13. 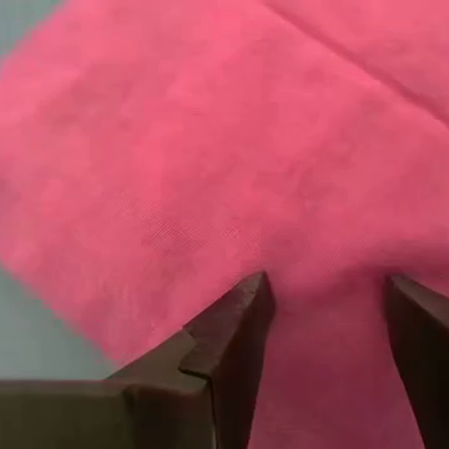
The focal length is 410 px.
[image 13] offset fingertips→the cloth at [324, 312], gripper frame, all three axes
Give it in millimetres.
right: 1 mm, then down: 3 mm, then back: 2 mm
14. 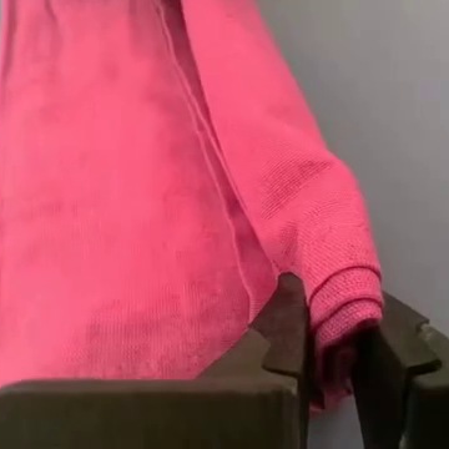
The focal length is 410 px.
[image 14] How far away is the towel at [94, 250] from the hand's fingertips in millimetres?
79 mm
